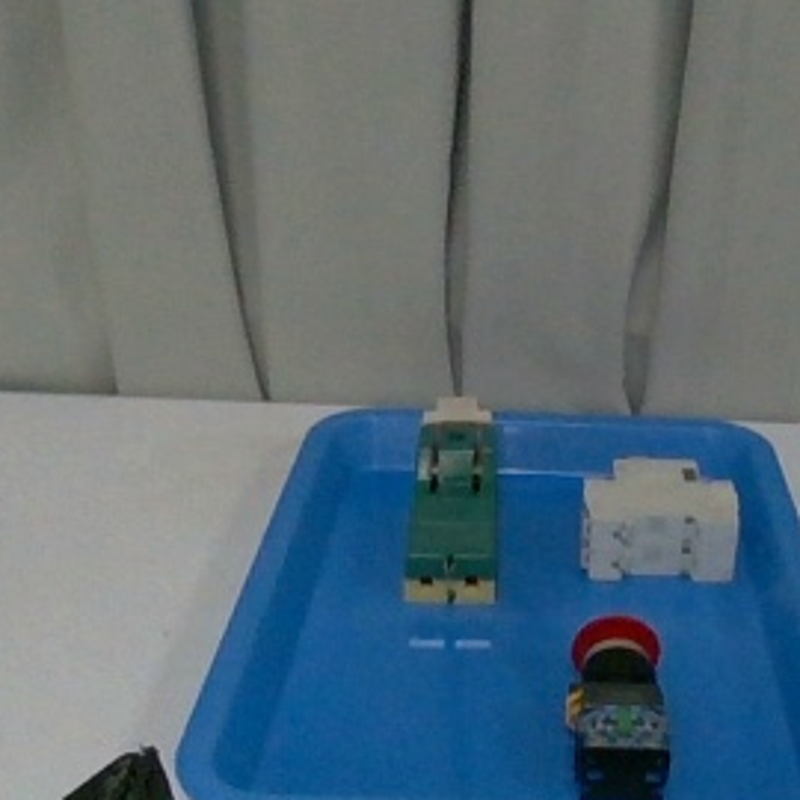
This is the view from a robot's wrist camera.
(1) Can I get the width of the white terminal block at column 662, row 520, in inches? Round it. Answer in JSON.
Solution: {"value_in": 3}
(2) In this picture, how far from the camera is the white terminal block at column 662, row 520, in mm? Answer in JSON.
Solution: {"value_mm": 576}
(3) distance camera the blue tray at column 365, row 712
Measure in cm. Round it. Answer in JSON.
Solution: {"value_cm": 50}
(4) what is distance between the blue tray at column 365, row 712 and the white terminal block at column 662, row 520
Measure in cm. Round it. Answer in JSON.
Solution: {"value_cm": 17}
